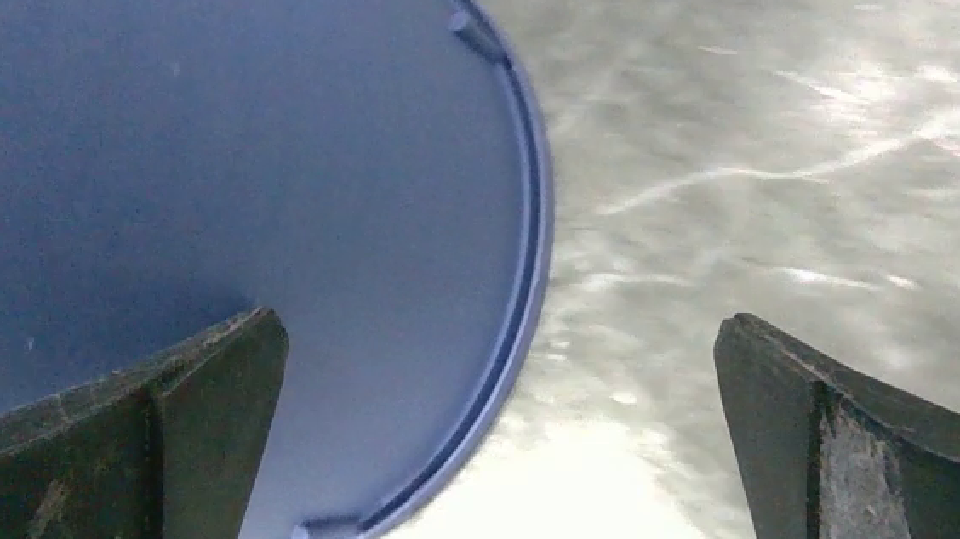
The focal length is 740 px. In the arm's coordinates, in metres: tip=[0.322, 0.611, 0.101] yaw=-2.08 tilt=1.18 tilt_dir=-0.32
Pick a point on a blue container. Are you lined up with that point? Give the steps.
Blue container: at (165, 113)
Spot straight below the gripper: (627, 365)
Gap right in the picture ≈ -0.041 m
Gap up in the picture ≈ 0.034 m
Picture right, in the arm's axes = (cos(yaw), sin(yaw)) = (cos(-2.08), sin(-2.08)) = (-0.487, -0.873)
Picture up, in the arm's axes = (-sin(yaw), cos(yaw)) = (0.873, -0.487)
Move = gap right × picture right + gap up × picture up = -0.041 × (-0.487, -0.873) + 0.034 × (0.873, -0.487) = (0.050, 0.019) m
Goal = tip + move = (0.322, 0.611) + (0.050, 0.019) = (0.372, 0.630) m
Length of the move = √(0.050² + 0.019²) = 0.053 m
Lined up (within 0.02 m)? 0.053 ≥ 0.02, so no
